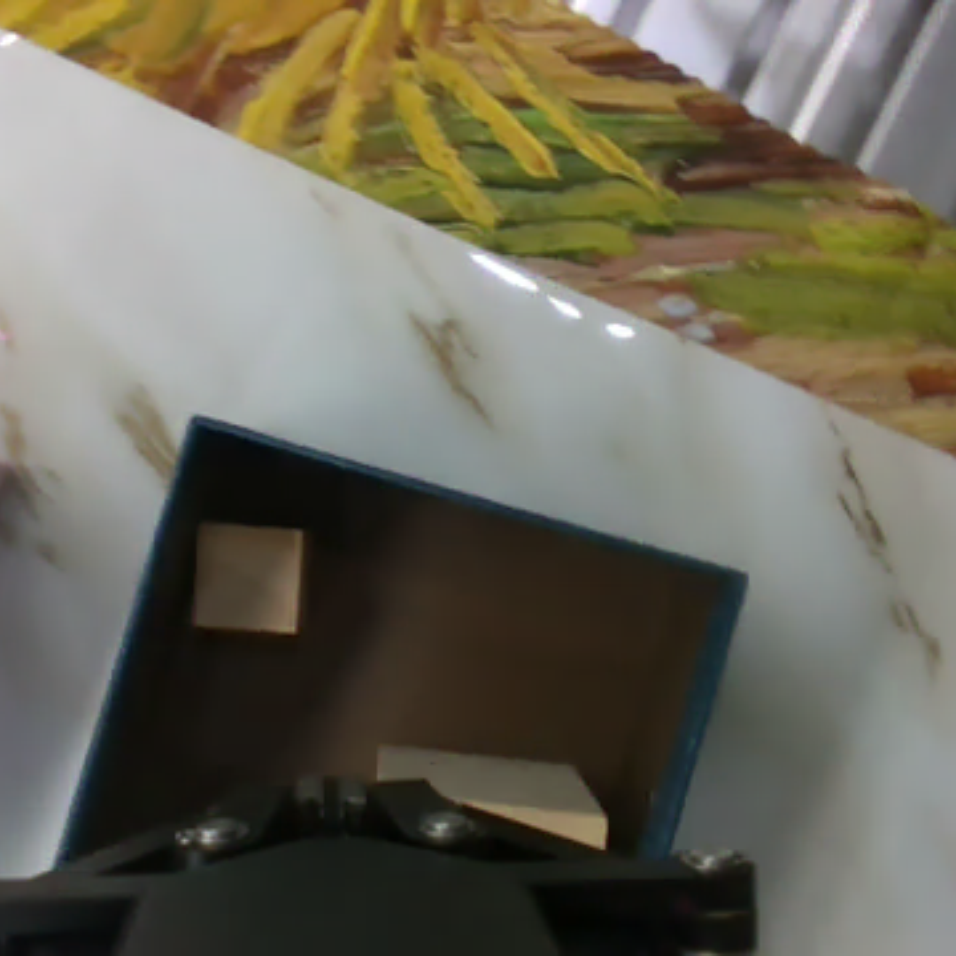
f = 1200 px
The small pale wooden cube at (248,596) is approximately 1 inch in width.
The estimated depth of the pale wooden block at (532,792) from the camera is 13 inches.
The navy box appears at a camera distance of 14 inches.
